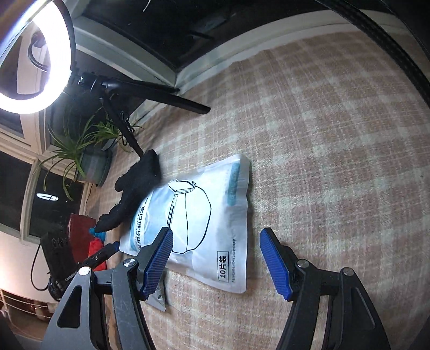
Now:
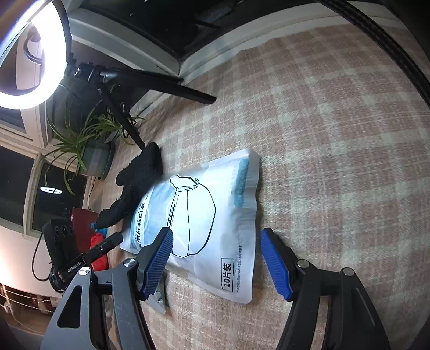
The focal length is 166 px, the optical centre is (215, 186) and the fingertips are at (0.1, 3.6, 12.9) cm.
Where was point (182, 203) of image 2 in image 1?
[180, 204]
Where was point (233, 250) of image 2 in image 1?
[227, 243]
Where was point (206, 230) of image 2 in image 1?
[203, 227]
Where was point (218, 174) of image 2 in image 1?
[212, 177]
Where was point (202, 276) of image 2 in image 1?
[200, 270]
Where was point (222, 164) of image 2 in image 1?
[217, 168]
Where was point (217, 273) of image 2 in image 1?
[214, 266]
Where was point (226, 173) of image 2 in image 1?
[220, 176]
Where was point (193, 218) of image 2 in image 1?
[191, 217]
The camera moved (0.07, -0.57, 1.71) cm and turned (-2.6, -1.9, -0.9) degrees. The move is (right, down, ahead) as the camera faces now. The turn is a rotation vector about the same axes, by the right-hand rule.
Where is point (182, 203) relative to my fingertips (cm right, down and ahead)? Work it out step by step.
In image 1: (180, 204)
Lens distortion: small
With the camera's turn undone = (180, 204) rotated by (2.6, 1.9, 0.9) degrees = (186, 196)
Shift in y = 196 − 203 = -7 px, too small to triangulate
Estimated depth ≈ 15.6 cm
Right of the camera = (x − centre x) × depth / focal length = (182 − 215) × 15.6 / 166 = -3.1 cm
Down from the camera = (y − centre y) × depth / focal length = (203 − 186) × 15.6 / 166 = 1.6 cm
Offset = (right, down, depth) − fingertips = (-3.1, 1.6, 15.6) − (0.1, 3.6, 12.9) = (-3.2, -2.0, 2.7) cm
Between the fingers? no
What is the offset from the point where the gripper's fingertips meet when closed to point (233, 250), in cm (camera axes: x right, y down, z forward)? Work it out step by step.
In image 1: (227, 243)
Lens distortion: small
With the camera's turn undone = (227, 243) rotated by (2.6, 1.9, 0.9) degrees = (232, 235)
Shift in y = 235 − 250 = -15 px
Pixels from centre = 235 − 186 = 49 px
Depth = (focal length × move down − pixels from centre × move ahead) / shift = (166 × (-0.57) − 49 × 1.71) / (-15) = (-94.62 − 83.79) / (-15) = -178.41 / (-15) = 11.9 cm
Right of the camera ≈ 1.4 cm
Down from the camera ≈ 4.8 cm
Offset = (right, down, depth) − fingertips = (1.4, 4.8, 11.9) − (0.1, 3.6, 12.9) = (1.3, 1.2, -1.0) cm
Between the fingers? yes
